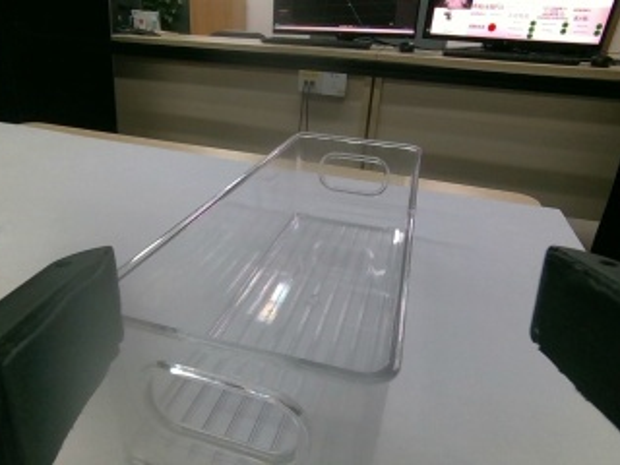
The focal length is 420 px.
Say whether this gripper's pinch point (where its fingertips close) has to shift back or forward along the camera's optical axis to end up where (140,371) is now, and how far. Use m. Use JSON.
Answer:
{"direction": "forward", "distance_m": 0.020}

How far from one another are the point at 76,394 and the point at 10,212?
34.7 cm

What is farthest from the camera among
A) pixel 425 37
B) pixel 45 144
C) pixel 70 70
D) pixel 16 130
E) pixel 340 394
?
pixel 425 37

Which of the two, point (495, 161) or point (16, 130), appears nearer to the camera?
point (16, 130)

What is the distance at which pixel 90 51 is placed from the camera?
1253mm

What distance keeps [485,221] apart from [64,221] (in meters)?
0.357

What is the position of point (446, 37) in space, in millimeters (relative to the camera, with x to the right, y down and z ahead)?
(515, -738, 1614)

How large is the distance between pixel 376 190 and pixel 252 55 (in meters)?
0.969

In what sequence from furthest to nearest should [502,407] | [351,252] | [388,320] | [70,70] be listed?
[70,70] → [351,252] → [388,320] → [502,407]

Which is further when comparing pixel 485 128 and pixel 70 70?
pixel 485 128

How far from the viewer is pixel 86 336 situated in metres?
0.074

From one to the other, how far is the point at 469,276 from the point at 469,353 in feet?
0.268

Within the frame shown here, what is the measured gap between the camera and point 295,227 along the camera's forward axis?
1.135 feet

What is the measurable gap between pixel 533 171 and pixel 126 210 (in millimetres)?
1473

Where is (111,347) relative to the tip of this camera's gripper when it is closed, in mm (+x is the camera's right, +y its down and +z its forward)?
(-44, 17, -29)

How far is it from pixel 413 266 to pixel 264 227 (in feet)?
0.361

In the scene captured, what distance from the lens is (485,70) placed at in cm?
106.7

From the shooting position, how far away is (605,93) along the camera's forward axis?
1021 millimetres

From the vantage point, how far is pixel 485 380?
213 millimetres

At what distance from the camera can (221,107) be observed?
1.603 m

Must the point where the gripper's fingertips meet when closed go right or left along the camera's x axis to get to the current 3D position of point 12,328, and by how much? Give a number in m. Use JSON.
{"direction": "left", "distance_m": 0.044}

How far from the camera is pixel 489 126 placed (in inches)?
57.11

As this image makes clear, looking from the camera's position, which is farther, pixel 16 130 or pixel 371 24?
pixel 371 24

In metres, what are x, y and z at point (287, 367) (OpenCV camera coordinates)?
(-0.006, 0.037, 0.114)

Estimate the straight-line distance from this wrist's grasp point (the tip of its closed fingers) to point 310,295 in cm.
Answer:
15.7

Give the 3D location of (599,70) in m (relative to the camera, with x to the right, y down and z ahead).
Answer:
(0.719, -0.403, 1.078)

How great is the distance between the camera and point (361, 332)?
0.784 ft
